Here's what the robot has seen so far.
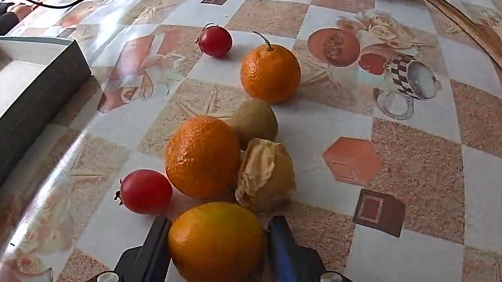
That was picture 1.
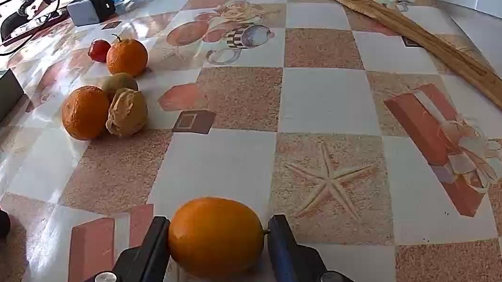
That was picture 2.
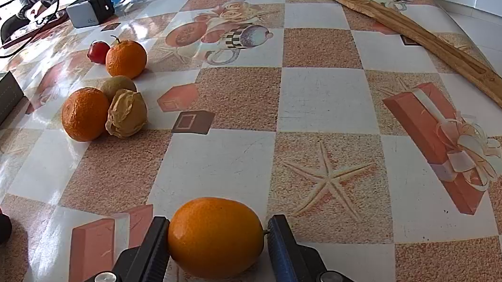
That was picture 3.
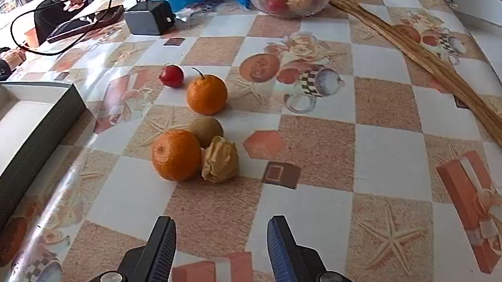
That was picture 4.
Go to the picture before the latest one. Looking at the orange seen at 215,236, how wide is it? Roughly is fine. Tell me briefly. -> About 0.04 metres across.
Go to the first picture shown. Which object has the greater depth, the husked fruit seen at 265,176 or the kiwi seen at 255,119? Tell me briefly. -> I'd go with the kiwi.
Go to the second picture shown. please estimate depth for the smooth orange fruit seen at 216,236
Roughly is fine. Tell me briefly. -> The camera is 0.10 metres from the smooth orange fruit seen at 216,236.
